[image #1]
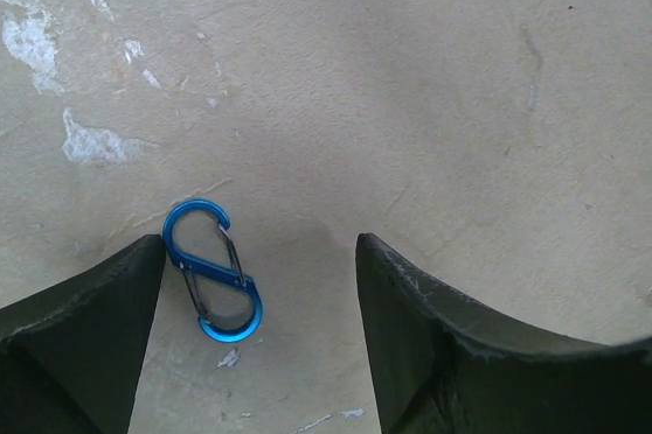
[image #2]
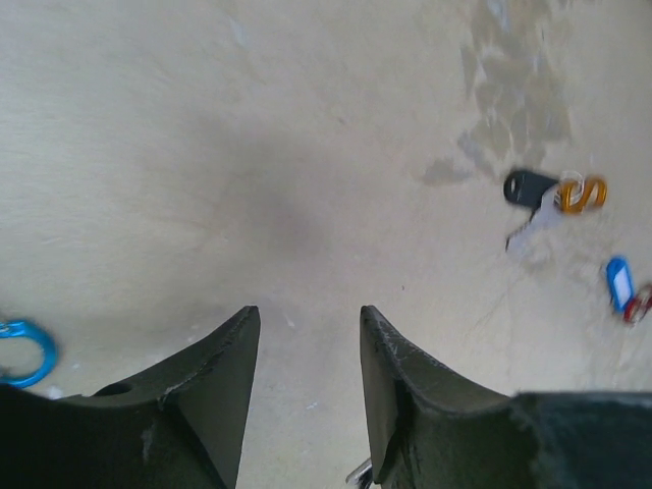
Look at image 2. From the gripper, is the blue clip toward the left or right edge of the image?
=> right
